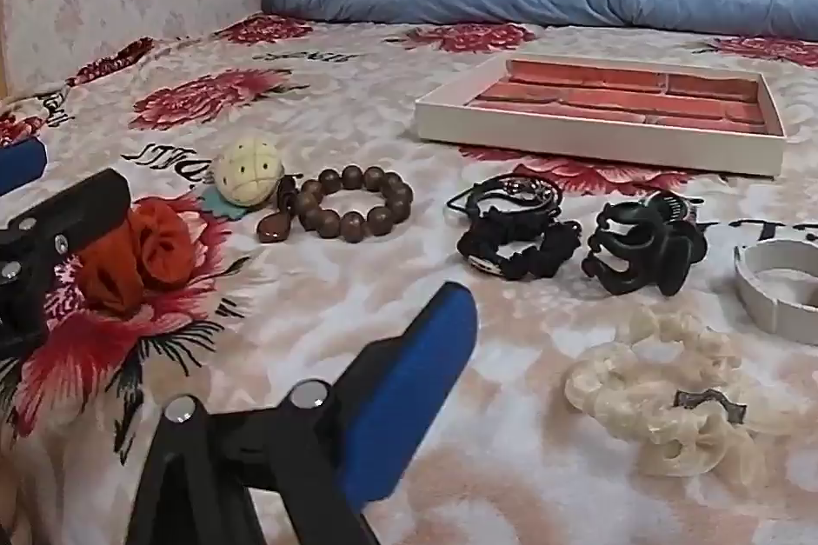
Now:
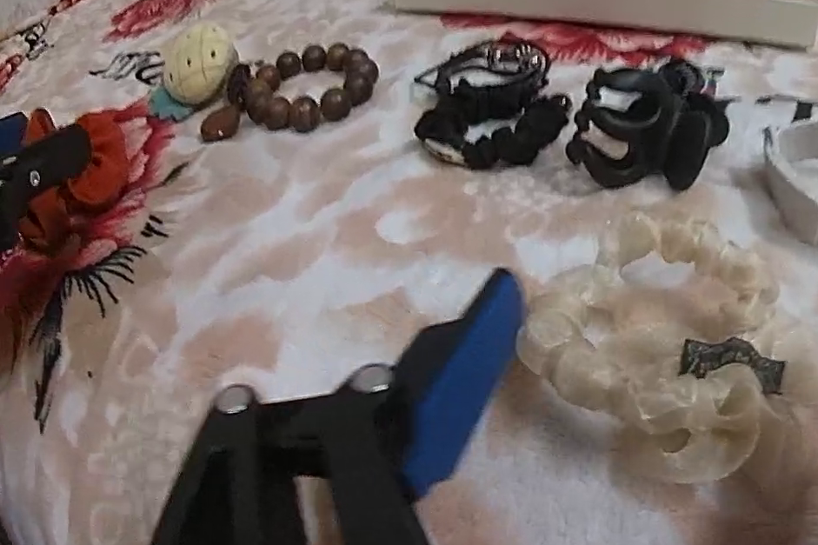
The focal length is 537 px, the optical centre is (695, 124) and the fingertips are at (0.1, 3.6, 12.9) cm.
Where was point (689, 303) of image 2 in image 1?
[680, 373]
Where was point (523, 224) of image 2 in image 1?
[555, 319]
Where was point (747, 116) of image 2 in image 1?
[722, 237]
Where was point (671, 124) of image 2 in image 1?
[662, 246]
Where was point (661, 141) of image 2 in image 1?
[654, 259]
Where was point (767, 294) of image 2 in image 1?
[732, 360]
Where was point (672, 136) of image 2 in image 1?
[663, 255]
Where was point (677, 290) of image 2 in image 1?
[671, 365]
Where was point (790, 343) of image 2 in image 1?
[752, 395]
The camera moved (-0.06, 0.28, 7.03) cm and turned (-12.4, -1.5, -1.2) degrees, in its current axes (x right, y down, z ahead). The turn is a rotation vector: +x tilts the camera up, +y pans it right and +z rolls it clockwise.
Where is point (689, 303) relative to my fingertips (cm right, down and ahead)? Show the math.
Match in image 1: (680, 373)
Lens distortion: too large to triangulate
Depth by eye ≈ 14.3 cm
Right of the camera ≈ -0.2 cm
Down from the camera ≈ 5.0 cm
Offset = (right, down, depth) − fingertips = (-0.2, 5.0, 14.3) − (0.1, 3.6, 12.9) = (-0.3, 1.4, 1.4) cm
Is that point where the fingertips would close? maybe
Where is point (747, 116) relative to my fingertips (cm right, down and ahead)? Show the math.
Match in image 1: (722, 237)
Lens distortion: too large to triangulate
Depth by eye ≈ 27.9 cm
Right of the camera = (x − centre x) × depth ÷ focal length = (747 − 695) × 27.9 ÷ 537 = 2.7 cm
Down from the camera = (y − centre y) × depth ÷ focal length = (116 − 124) × 27.9 ÷ 537 = -0.4 cm
Offset = (right, down, depth) − fingertips = (2.7, -0.4, 27.9) − (0.1, 3.6, 12.9) = (2.6, -4.0, 15.0) cm
Is that point where the fingertips would close? no
